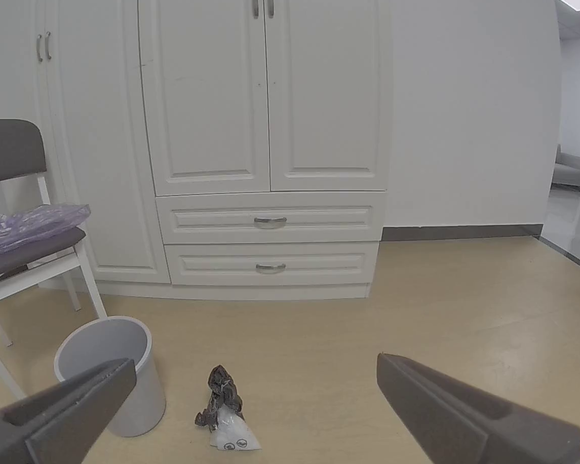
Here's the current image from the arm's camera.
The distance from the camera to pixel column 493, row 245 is 61 inches.
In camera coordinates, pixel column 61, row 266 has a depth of 20 inches.
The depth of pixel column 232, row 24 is 25 inches.
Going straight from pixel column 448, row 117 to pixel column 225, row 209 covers 53 inches.
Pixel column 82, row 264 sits 22 inches from the camera.
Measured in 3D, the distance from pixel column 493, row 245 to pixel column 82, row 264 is 85 inches.
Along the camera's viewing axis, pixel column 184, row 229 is 35 inches out.
